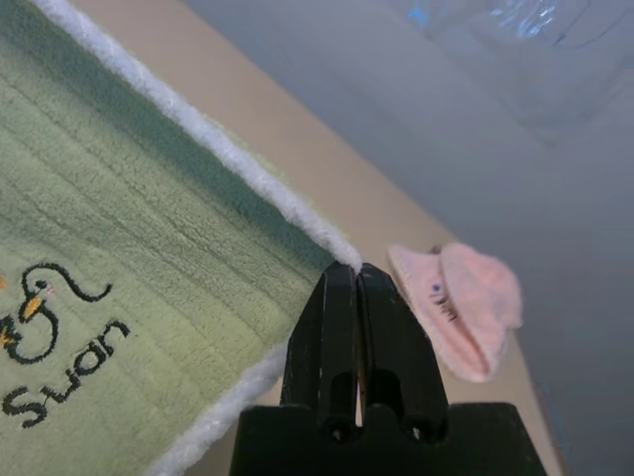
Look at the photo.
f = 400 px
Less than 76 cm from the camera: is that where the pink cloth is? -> yes
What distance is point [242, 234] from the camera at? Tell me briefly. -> The depth of point [242, 234] is 14.6 cm.
